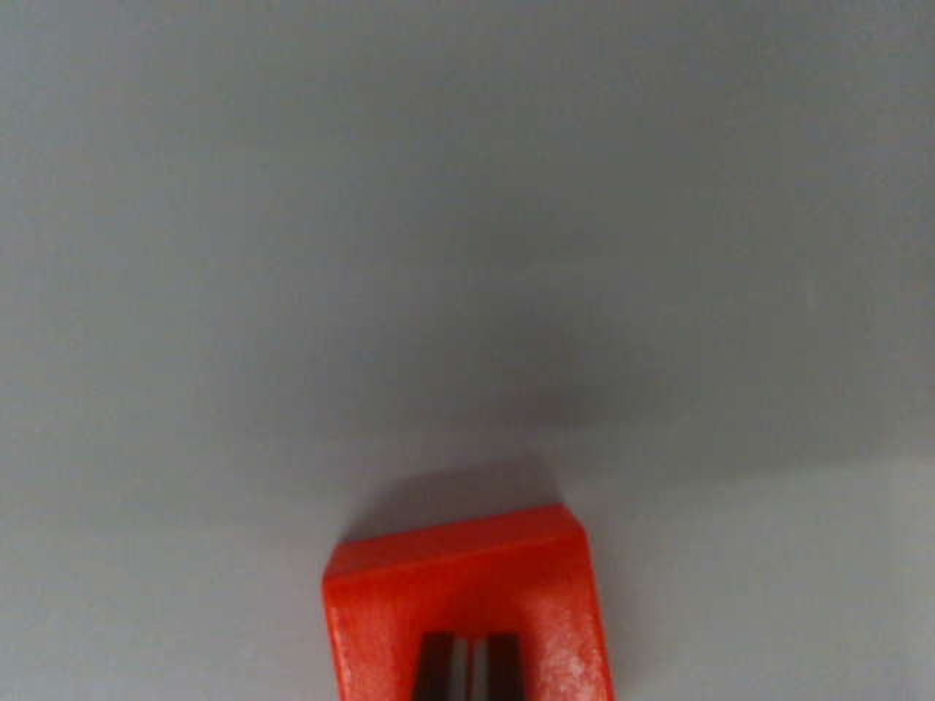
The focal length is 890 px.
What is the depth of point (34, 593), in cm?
16.1
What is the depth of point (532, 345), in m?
0.17
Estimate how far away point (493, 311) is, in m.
0.16
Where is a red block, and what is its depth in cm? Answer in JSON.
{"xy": [514, 573], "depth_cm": 14.8}
